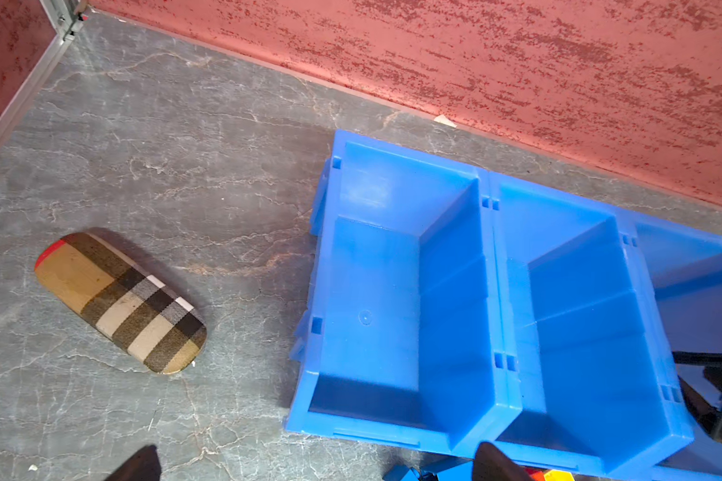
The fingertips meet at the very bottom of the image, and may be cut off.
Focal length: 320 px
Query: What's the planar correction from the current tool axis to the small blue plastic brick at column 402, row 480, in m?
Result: 0.075 m right and 0.181 m down
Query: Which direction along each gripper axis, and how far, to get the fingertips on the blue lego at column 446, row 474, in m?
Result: 0.117 m right, 0.185 m down and 0.116 m forward
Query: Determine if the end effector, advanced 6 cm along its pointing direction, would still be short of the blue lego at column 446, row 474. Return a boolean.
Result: True
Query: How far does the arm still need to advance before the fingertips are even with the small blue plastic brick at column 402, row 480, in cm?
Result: 10.9 cm
